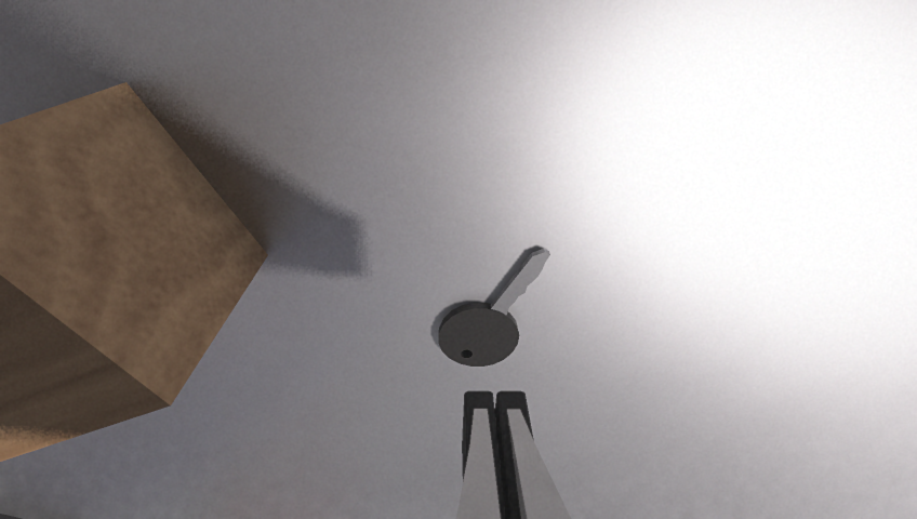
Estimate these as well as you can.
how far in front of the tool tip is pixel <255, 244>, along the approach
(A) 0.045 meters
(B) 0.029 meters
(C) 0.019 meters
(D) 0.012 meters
A
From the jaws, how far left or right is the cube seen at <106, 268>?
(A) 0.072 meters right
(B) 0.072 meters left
B
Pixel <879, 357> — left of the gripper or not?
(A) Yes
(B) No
B
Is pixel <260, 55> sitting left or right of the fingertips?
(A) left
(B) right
A
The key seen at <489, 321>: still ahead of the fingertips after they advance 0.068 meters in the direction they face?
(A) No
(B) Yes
A
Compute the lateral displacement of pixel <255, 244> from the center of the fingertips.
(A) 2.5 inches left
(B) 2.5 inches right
A
